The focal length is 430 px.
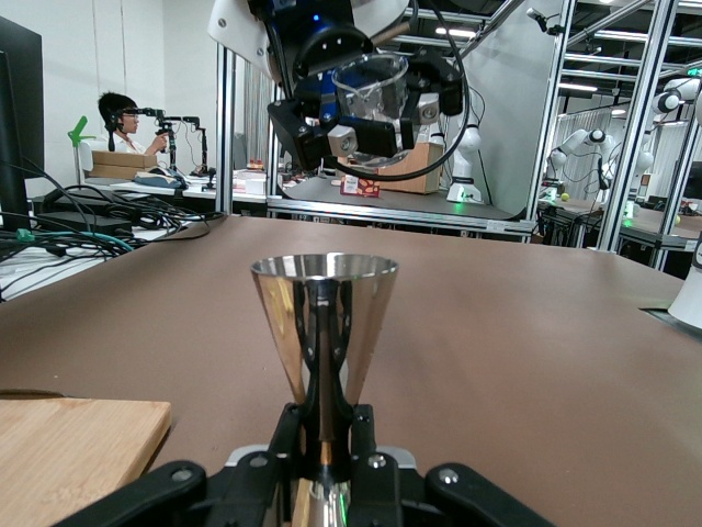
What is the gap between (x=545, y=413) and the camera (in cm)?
38.6

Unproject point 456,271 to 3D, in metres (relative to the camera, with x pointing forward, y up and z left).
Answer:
(0.883, -0.007, -0.212)

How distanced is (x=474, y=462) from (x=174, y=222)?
39.17 inches

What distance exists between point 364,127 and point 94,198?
3.089 feet

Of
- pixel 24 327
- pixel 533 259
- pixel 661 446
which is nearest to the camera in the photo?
pixel 661 446

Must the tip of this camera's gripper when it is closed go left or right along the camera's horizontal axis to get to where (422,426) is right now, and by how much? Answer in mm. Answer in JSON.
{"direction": "right", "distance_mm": 67}

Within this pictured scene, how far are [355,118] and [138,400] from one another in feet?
0.94

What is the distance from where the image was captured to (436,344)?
1.689 feet

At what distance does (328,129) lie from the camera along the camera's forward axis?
1.055 feet

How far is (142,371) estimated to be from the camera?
39.3 centimetres

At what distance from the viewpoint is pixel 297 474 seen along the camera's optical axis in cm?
14.3

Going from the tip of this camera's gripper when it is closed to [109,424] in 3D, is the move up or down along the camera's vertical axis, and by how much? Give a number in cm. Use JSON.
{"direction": "down", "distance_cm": 4.5}

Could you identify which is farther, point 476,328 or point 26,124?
point 26,124

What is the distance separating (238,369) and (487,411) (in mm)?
237

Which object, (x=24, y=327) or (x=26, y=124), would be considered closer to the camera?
(x=24, y=327)

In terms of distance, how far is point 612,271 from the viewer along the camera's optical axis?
1030mm

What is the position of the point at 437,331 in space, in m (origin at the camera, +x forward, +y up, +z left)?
(0.555, -0.082, -0.108)

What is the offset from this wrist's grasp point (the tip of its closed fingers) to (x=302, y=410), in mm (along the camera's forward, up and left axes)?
(-28, 17, 6)

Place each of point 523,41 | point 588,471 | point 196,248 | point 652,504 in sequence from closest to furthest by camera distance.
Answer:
1. point 652,504
2. point 588,471
3. point 196,248
4. point 523,41

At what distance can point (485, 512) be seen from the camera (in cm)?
9.5

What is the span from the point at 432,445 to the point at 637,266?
3.503 feet

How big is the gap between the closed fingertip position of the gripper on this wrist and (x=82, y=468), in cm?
18.2

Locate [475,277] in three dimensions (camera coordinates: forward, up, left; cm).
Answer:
(84.5, -1.8, -24.0)

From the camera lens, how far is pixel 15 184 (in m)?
0.77

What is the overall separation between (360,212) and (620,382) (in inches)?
58.75

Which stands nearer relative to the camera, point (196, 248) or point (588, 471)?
point (588, 471)

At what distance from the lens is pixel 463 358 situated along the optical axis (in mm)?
484
